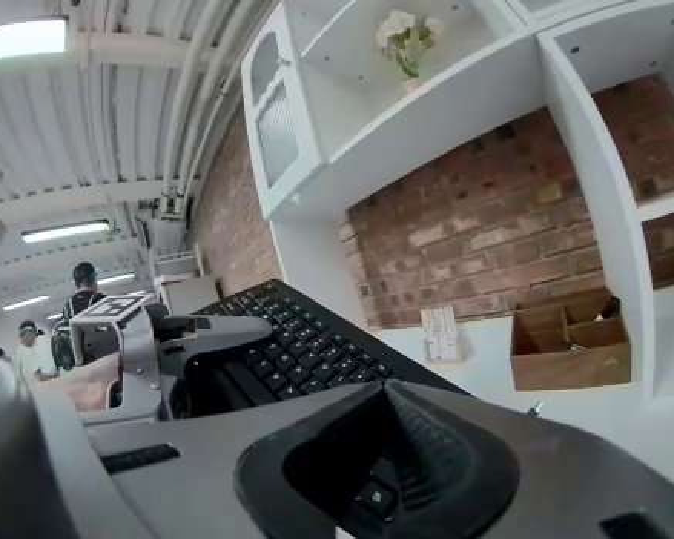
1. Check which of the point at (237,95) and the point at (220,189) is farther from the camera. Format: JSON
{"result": "point at (220,189)"}
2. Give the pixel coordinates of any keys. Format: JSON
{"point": [294, 332]}
